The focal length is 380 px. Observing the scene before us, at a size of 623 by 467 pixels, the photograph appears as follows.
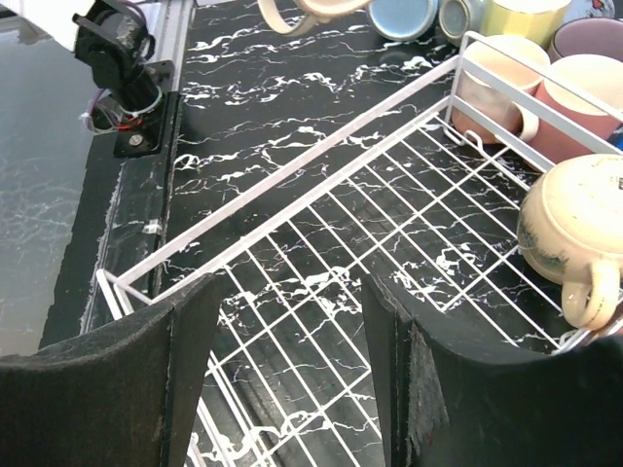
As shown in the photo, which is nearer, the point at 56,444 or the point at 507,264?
the point at 56,444

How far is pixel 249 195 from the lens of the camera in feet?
1.13

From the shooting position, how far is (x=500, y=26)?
0.42 metres

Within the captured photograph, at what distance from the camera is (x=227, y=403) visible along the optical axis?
0.36 metres

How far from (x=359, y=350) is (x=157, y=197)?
1.061 ft

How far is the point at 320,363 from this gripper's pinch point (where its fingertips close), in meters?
0.24

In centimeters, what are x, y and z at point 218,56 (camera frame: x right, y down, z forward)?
(-15.4, -29.6, 62.4)

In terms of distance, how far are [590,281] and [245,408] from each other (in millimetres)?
307

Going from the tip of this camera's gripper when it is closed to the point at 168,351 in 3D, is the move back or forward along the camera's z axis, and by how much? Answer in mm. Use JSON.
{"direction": "back", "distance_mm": 45}

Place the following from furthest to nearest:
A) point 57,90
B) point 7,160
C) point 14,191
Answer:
point 57,90 → point 7,160 → point 14,191

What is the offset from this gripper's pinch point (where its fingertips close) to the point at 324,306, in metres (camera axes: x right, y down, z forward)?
(0.021, 0.055, 0.246)

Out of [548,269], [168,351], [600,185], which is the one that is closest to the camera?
[168,351]

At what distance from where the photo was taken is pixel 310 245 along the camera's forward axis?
430 millimetres

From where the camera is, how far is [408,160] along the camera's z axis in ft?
1.54

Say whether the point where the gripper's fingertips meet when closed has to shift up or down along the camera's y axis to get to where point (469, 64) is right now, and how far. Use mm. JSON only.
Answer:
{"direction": "up", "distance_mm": 192}

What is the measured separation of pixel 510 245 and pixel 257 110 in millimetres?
376

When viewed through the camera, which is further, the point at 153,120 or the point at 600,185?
the point at 153,120

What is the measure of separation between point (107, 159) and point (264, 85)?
0.827 feet

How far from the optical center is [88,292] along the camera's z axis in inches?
17.39

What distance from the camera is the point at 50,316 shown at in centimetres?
43.4

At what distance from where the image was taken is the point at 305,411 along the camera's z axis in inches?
13.78

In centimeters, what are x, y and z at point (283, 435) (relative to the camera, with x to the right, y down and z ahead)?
(-2.6, 17.9, 34.3)

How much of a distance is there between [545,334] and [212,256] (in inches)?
13.49

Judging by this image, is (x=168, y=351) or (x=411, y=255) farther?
(x=411, y=255)

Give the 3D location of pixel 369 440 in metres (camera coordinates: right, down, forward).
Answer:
(0.050, 0.177, 0.331)

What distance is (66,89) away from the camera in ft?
2.12

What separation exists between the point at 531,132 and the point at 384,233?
0.18 m
